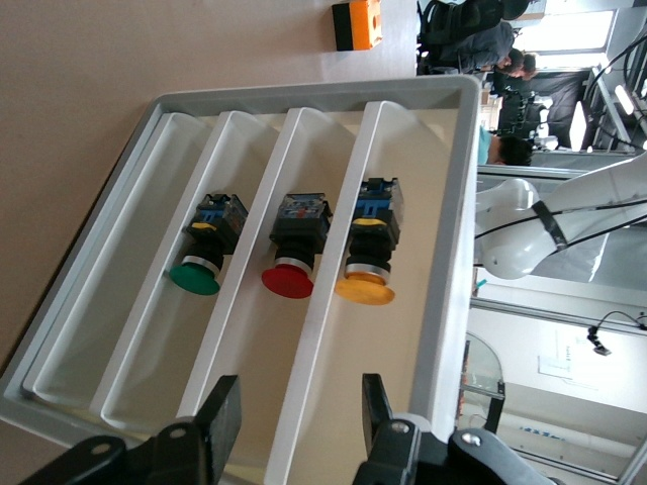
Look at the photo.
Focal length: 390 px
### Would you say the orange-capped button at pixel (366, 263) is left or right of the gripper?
right

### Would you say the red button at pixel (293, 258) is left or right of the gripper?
left

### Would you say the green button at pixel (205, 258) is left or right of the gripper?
left

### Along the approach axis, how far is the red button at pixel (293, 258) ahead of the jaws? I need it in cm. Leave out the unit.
11.6

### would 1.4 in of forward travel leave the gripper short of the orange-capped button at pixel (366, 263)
yep

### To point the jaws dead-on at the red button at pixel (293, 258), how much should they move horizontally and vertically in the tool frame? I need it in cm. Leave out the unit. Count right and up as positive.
(-1.3, 4.4)

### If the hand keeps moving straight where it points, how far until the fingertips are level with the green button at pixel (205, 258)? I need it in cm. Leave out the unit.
13.4

